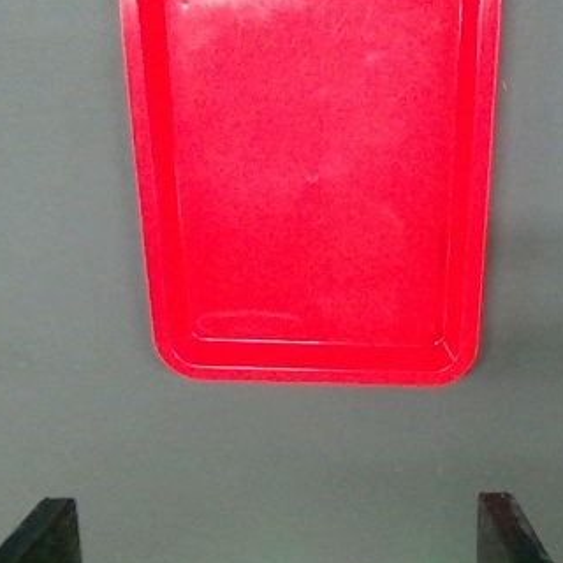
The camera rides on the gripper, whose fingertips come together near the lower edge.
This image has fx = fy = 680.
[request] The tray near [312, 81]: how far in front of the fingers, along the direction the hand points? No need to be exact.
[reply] About 36 cm.
